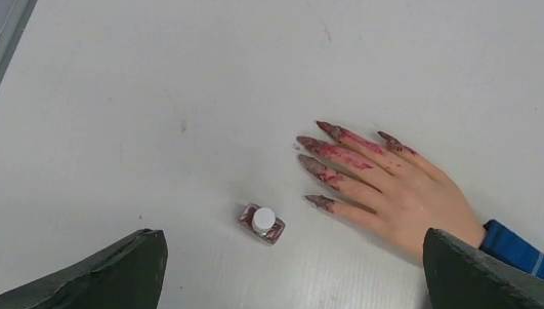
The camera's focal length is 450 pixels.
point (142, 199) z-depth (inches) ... 15.2
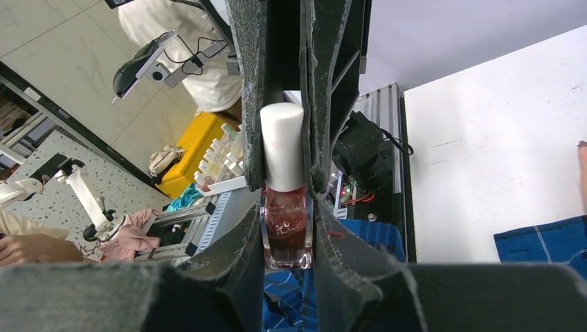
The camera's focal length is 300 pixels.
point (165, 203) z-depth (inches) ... 99.5
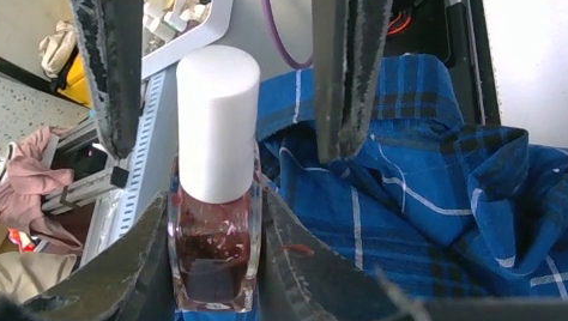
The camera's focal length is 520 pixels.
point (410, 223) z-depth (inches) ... 11.9
